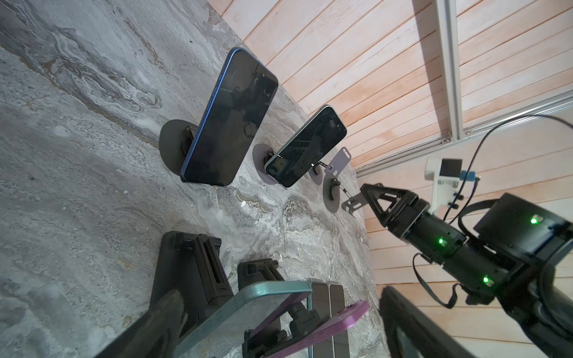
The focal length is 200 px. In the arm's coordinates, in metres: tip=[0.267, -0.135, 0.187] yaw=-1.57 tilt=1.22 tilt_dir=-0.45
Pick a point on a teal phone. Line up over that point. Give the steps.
Teal phone: at (248, 297)
Where the gripper would land: (226, 299)
Gap right in the image: about 0.007 m
Gap up in the image: about 0.001 m
Image right, in the arm's axes = (cos(yaw), sin(yaw)) = (cos(-1.57), sin(-1.57)) = (0.001, -1.000)
Image up, in the arm's axes = (-sin(yaw), cos(yaw)) = (1.000, 0.001)
Move = gap right * image right + gap up * image up = 0.007 * (0.001, -1.000) + 0.001 * (1.000, 0.001) = (0.001, -0.007) m
New position = tip + move = (0.267, -0.135) + (0.001, -0.007) = (0.268, -0.142) m
Length of the move = sqrt(0.001^2 + (-0.007)^2) = 0.007 m
Already lined up (within 0.02 m)? 0.007 < 0.02, so yes
